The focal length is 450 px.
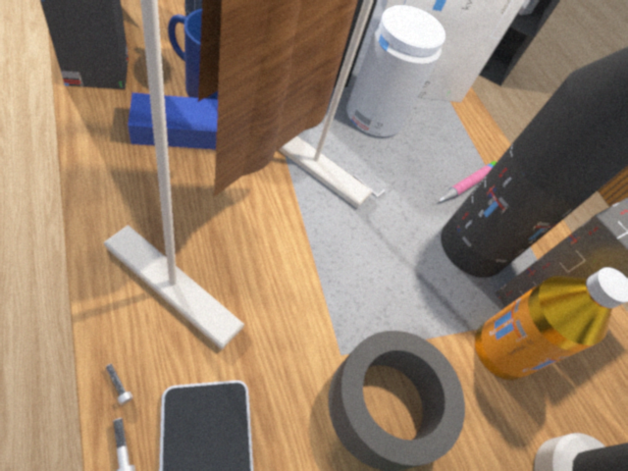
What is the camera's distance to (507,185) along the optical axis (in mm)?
440

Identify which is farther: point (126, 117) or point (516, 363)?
point (126, 117)

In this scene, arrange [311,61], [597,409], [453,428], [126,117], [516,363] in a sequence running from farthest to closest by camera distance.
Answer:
[126,117]
[597,409]
[516,363]
[453,428]
[311,61]

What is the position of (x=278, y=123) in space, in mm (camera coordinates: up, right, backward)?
(93, -30, -373)

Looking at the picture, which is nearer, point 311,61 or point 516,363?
point 311,61

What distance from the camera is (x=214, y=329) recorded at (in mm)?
425

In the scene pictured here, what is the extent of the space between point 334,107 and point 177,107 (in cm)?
19.1

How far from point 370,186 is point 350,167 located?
3.8 cm

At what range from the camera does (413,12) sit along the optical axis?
55.0 centimetres

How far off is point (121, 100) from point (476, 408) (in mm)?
542

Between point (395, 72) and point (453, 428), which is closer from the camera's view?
point (453, 428)

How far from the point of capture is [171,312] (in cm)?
43.7

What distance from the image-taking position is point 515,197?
437mm

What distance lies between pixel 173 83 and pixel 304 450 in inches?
18.77

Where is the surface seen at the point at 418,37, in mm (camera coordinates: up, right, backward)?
(228, 120, -521)

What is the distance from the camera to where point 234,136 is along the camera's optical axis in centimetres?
33.5

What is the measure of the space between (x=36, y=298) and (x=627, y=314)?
1.271 m

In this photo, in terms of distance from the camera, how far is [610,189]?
1855mm

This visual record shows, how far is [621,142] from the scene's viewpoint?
0.353 metres

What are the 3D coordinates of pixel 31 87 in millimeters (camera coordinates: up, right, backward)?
(504, -964, -1545)

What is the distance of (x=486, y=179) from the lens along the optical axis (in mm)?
478

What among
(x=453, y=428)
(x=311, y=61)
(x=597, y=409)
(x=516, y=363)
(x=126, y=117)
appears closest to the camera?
(x=311, y=61)

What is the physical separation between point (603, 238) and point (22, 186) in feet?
4.818
